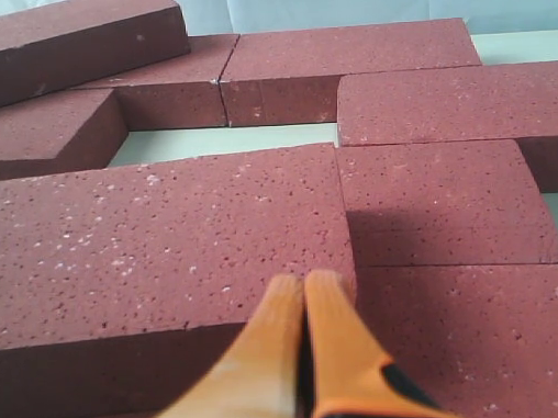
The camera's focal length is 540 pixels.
For the TCP to reach the speckled brick located at <542, 351>, what translation is needed in the TCP frame? Answer in a sentence. -> I can touch the speckled brick located at <542, 351> with my fingertips by moving 10.5 cm right, 8.9 cm down and 9.7 cm forward.
